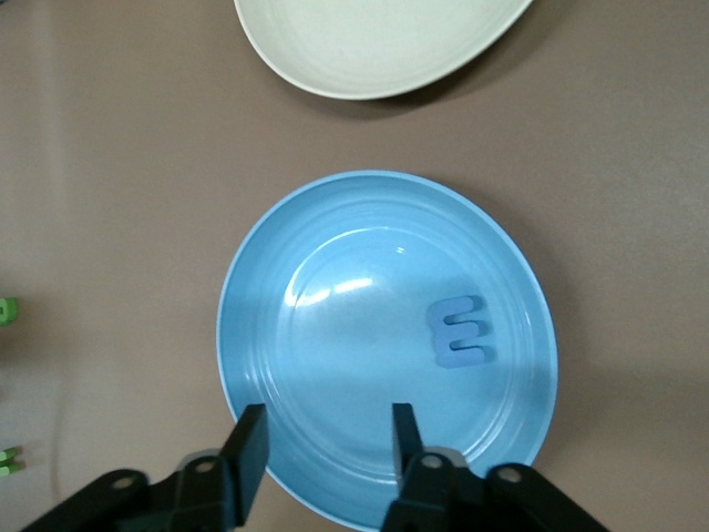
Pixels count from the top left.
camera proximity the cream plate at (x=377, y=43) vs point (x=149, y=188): the cream plate at (x=377, y=43)
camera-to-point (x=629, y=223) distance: 8 inches
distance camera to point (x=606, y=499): 8 inches
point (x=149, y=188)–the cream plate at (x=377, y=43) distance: 8 inches
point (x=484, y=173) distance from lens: 9 inches
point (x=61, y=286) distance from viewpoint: 15 inches
